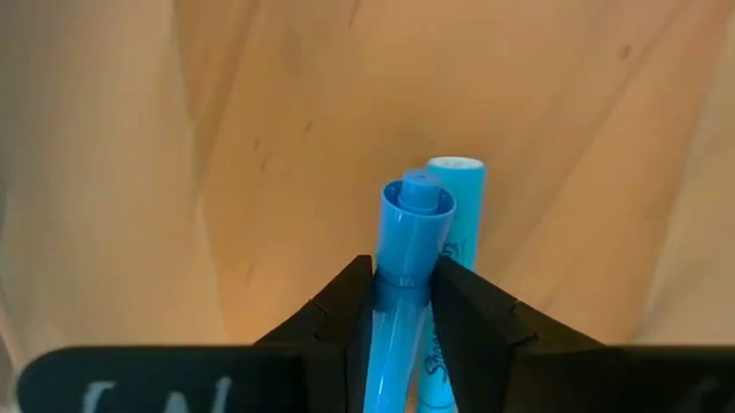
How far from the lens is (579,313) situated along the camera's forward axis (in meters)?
0.14

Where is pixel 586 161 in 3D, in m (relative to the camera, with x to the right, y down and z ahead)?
(0.071, -0.016, 0.121)

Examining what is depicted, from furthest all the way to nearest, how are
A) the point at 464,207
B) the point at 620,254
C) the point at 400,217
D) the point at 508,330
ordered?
the point at 620,254
the point at 464,207
the point at 400,217
the point at 508,330

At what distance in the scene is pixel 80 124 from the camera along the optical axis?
0.396 feet

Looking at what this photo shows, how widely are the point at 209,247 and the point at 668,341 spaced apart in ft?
0.59

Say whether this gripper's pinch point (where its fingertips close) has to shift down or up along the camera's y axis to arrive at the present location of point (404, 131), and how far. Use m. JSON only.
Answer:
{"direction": "up", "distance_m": 0.044}

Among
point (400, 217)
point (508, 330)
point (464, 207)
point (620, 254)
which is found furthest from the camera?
point (620, 254)

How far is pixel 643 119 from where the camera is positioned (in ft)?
0.38

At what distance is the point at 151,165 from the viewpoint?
124mm

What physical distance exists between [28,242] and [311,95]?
0.12m

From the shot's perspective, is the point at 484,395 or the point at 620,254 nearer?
the point at 484,395

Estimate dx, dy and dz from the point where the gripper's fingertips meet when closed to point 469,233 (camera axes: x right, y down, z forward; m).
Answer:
(0.020, -0.012, 0.005)

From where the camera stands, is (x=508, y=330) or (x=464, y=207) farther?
(x=464, y=207)

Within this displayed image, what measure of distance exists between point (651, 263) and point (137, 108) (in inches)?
7.26

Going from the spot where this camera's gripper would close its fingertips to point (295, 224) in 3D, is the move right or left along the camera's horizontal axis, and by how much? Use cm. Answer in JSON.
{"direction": "left", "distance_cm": 3.6}

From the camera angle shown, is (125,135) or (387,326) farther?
(125,135)

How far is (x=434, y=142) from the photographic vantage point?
12.1 cm

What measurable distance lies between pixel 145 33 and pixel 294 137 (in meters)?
0.05

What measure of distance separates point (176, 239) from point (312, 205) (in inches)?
2.03

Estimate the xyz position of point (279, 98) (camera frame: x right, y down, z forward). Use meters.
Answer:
(-0.029, -0.035, 0.117)

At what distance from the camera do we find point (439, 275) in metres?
0.09

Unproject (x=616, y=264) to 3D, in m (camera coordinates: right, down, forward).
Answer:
(0.089, 0.020, 0.133)

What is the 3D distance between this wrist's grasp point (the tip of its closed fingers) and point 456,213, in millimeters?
24

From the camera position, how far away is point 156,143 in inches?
4.79

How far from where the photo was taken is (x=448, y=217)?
0.292ft

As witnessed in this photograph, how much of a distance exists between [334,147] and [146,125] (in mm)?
61

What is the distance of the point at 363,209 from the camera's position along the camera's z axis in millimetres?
129
